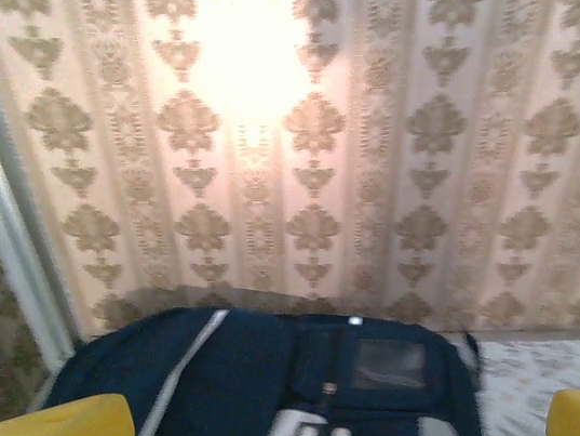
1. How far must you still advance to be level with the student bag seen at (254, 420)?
Looks like 23.3 cm.
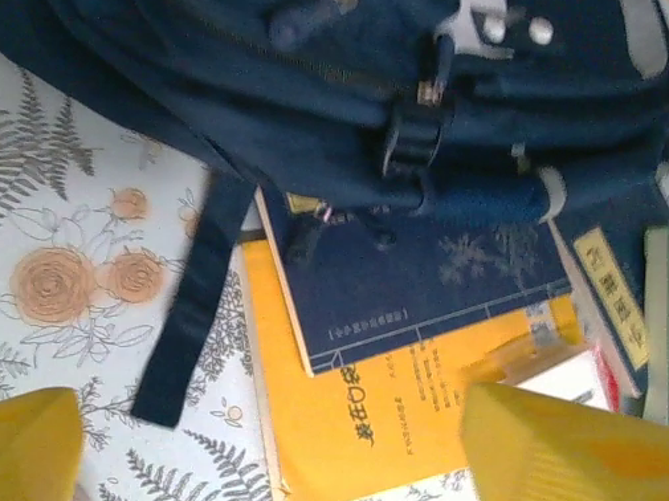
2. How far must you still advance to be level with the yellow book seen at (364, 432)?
Looks like 12.9 cm.
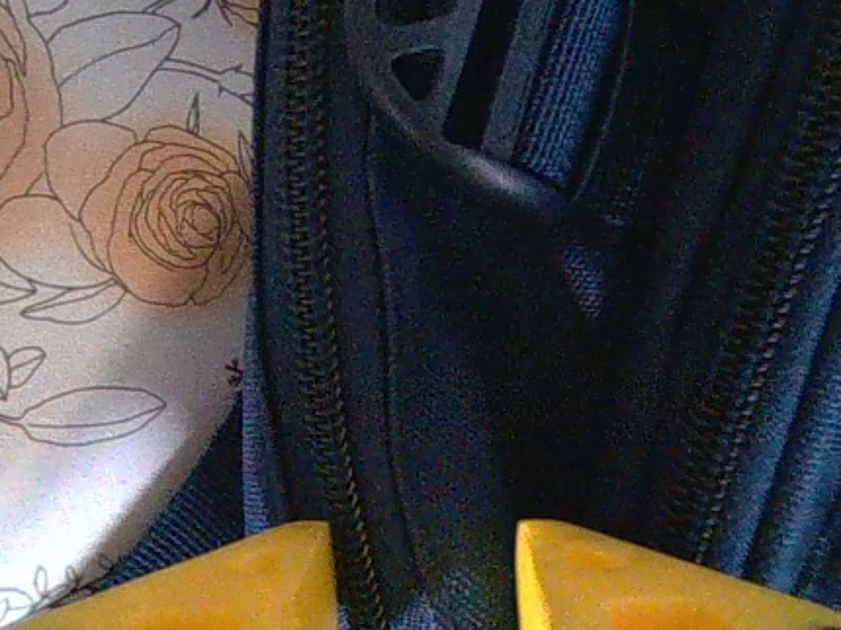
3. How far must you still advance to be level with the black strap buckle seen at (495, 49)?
Looks like 3.5 cm.
